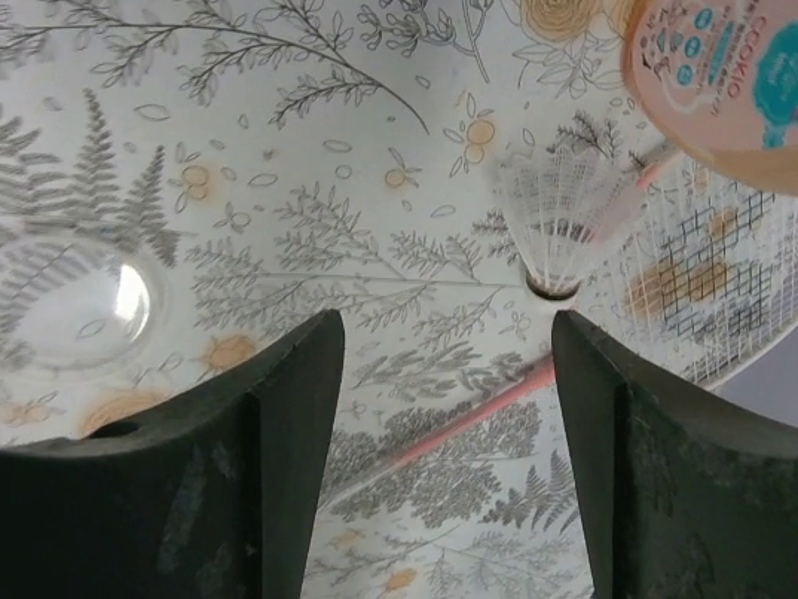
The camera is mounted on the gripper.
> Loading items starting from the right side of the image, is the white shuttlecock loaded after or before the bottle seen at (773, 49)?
After.
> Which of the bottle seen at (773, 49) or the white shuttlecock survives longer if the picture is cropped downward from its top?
The white shuttlecock.
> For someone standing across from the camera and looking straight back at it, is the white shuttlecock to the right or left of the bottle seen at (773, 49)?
Right.
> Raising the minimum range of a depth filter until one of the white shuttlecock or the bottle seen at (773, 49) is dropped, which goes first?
The bottle.
